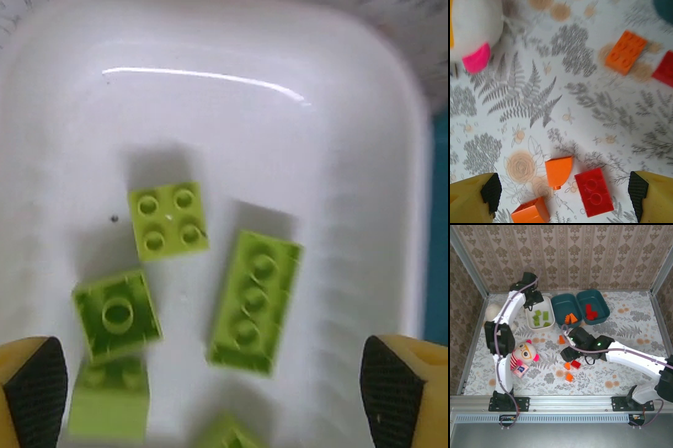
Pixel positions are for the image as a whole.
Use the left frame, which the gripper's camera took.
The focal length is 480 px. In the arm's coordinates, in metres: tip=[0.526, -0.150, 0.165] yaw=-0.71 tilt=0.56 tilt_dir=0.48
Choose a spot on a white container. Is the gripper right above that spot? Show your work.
White container: at (4, 195)
Spot straight below the gripper: (151, 279)
Error right in the image: about -0.055 m
Error up in the image: about 0.037 m
Image right, in the arm's axes = (cos(yaw), sin(yaw)) = (cos(-0.71), sin(-0.71)) = (0.758, -0.652)
Image up, in the arm's axes = (-sin(yaw), cos(yaw)) = (0.652, 0.758)
Move = error right * image right + error up * image up = -0.055 * (0.758, -0.652) + 0.037 * (0.652, 0.758) = (-0.018, 0.064) m
New position = tip + move = (0.526, -0.150) + (-0.018, 0.064) = (0.508, -0.086) m
Length of the move = sqrt((-0.018)^2 + 0.064^2) = 0.066 m
Lined up (within 0.02 m)? 0.066 >= 0.02, so no
